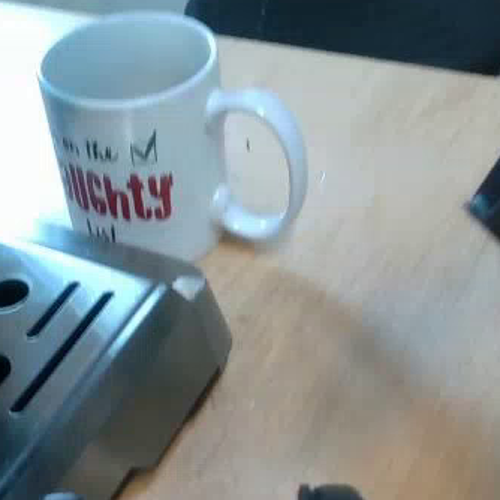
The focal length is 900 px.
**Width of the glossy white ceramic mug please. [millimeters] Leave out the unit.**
105

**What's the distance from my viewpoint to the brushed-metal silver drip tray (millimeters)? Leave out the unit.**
338

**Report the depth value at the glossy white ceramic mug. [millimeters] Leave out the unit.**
382

